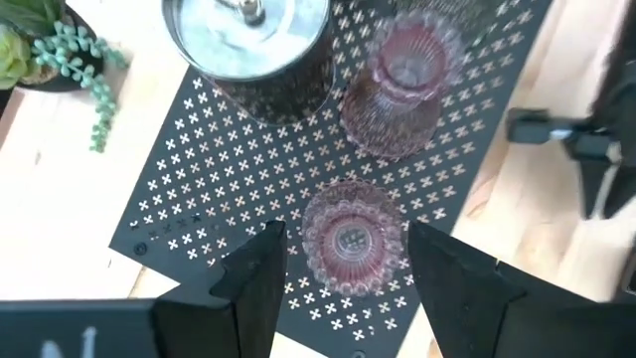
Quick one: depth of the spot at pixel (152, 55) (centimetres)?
38 cm
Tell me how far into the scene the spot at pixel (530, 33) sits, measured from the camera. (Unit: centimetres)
22 cm
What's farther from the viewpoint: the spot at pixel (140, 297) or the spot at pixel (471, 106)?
The spot at pixel (140, 297)
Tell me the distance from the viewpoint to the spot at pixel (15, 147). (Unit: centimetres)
38 cm
